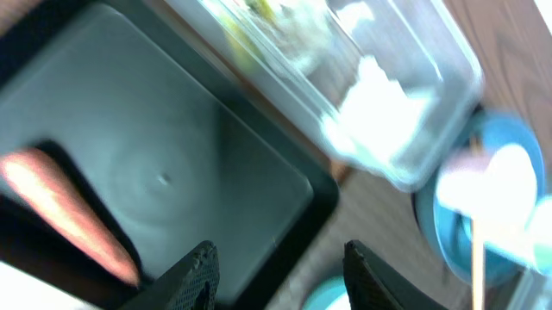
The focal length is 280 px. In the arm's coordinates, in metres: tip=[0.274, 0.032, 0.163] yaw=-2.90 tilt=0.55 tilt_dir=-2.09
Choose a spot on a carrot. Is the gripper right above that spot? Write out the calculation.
Carrot: pixel (37, 180)
Where the gripper would land: (203, 180)
Gap right in the image ≈ -0.115 m
Gap up in the image ≈ 0.008 m
Image right, in the arm's axes = (cos(yaw), sin(yaw)) = (cos(-2.90), sin(-2.90)) = (-0.971, -0.239)
Image up, in the arm's axes = (-sin(yaw), cos(yaw)) = (0.239, -0.971)
Move = gap right * image right + gap up * image up = -0.115 * (-0.971, -0.239) + 0.008 * (0.239, -0.971) = (0.114, 0.020) m
Target = tip + move = (0.274, 0.032) + (0.114, 0.020) = (0.388, 0.052) m
Distance to move = sqrt(0.114^2 + 0.020^2) = 0.116 m
Lined up (within 0.02 m)? 0.116 >= 0.02, so no
